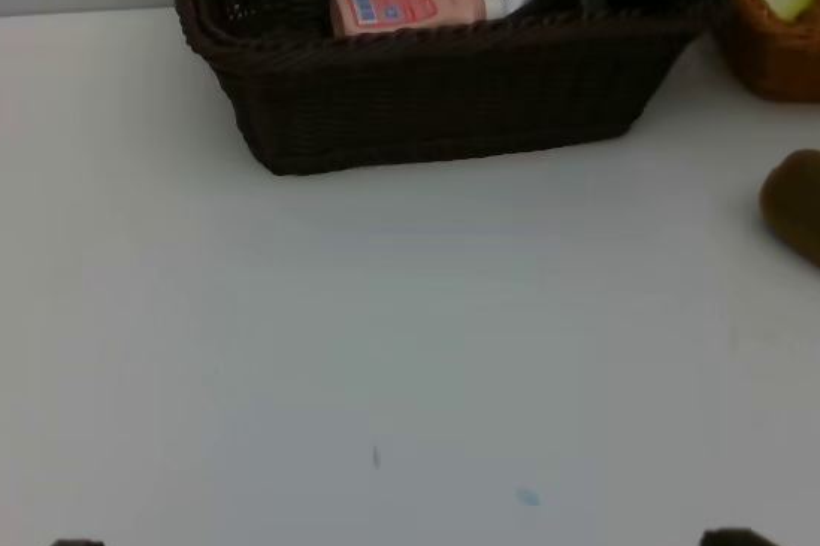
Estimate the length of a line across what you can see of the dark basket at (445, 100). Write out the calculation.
Real size ≈ 25.3 cm
Opposite edges: (218, 77), (663, 77)
Size in the image = 663 − 218 = 445 px
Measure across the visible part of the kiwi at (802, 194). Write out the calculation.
Real size ≈ 5.9 cm
Opposite edges: (802, 151), (802, 257)
Size in the image = 257 − 151 = 106 px
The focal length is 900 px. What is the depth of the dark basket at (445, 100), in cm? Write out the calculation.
Depth = focal length × real size / size in the image = 900 × 25.3 / 445 = 51.2 cm
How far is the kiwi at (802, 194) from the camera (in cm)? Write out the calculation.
Depth = focal length × real size / size in the image = 900 × 5.9 / 106 = 50.1 cm
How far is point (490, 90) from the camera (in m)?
0.508
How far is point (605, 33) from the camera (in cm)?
47.6
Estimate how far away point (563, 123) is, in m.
0.548
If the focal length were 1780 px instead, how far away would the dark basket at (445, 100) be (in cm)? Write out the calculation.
Depth = focal length × real size / size in the image = 1780 × 25.3 / 445 = 101.2 cm
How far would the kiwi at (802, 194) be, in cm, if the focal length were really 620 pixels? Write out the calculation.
Depth = focal length × real size / size in the image = 620 × 5.9 / 106 = 34.5 cm
